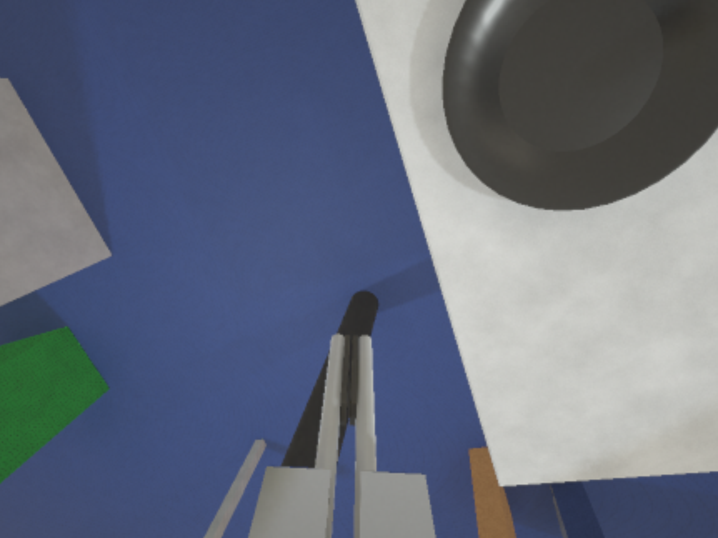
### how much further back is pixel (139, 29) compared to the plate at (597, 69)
roughly 77.4 centimetres

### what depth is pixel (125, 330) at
roughly 139.4 centimetres

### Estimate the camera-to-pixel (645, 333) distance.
roughly 25.9 centimetres

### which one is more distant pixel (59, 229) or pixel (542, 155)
pixel (59, 229)

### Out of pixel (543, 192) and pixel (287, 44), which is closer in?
pixel (543, 192)

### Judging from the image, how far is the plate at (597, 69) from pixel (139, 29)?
roughly 117.3 centimetres

